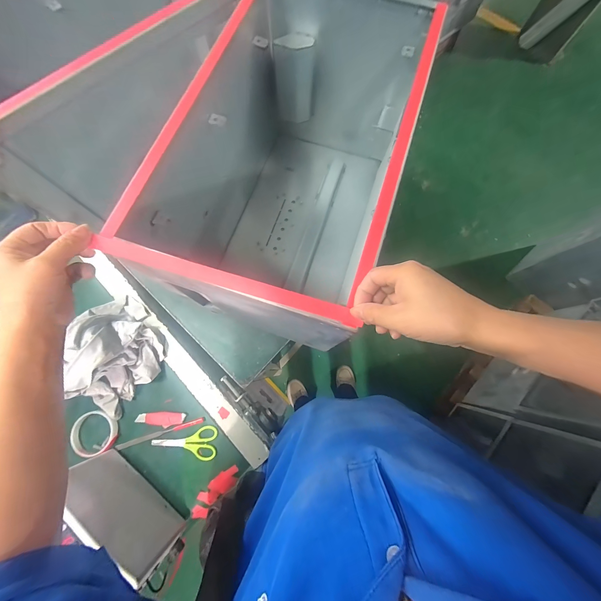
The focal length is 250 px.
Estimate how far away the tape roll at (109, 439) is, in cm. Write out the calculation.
Edge pixels: (69, 434), (118, 434)
Physical span parallel to the image plane ≈ 9.8 cm
Span in pixels = 118 − 69 = 49 px
Distance from the camera = focal length × physical span / span in pixels = 250 × 9.8 / 49 = 50.0 cm
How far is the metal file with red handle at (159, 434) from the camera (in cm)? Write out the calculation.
Edge pixels: (115, 448), (204, 419)
Physical span parallel to the image plane ≈ 19.0 cm
Span in pixels = √((204 − 115)² + (448 − 419)²) = 94 px
Distance from the camera = focal length × physical span / span in pixels = 250 × 19.0 / 94 = 50.5 cm
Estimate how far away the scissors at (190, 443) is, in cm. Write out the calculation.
Edge pixels: (151, 445), (215, 427)
Physical span parallel to the image plane ≈ 13.2 cm
Span in pixels = √((215 − 151)² + (445 − 427)²) = 66 px
Distance from the camera = focal length × physical span / span in pixels = 250 × 13.2 / 66 = 50.0 cm
